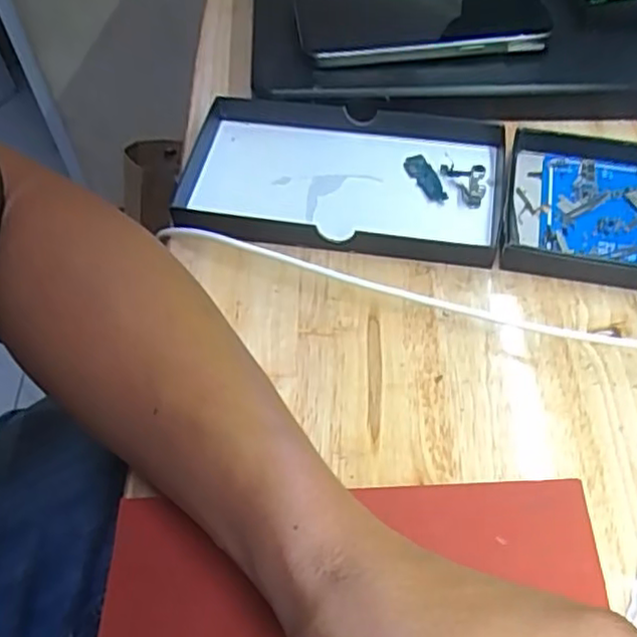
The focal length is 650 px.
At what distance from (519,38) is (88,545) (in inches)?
16.66

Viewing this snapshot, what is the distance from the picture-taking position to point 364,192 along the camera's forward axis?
40.0cm

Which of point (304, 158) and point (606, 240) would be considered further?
point (304, 158)

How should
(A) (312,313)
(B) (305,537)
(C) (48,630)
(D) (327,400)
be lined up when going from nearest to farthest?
(B) (305,537) → (D) (327,400) → (A) (312,313) → (C) (48,630)

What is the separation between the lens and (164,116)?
0.984m

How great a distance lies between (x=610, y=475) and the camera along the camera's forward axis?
0.888 feet

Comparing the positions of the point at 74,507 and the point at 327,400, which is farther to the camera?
the point at 74,507

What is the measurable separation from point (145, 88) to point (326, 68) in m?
0.624

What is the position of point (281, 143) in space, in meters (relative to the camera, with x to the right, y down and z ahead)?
(-0.021, -0.102, 0.436)

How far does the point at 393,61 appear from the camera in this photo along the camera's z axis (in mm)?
440

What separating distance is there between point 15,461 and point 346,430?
26.8cm

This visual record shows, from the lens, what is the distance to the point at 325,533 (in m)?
0.174

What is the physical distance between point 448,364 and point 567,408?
0.060 metres

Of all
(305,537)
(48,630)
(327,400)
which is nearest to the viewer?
(305,537)

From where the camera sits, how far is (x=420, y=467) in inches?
10.94

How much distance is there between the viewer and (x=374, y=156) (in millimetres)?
422

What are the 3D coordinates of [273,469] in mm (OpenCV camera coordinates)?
(-13, 46, 191)

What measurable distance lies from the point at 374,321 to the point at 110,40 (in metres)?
0.823

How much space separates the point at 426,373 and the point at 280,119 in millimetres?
202

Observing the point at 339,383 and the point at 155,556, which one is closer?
the point at 155,556

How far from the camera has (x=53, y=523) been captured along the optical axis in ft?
1.401

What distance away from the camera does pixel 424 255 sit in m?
0.356

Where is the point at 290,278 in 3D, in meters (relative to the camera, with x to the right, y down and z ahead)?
(-0.014, -0.017, 0.357)
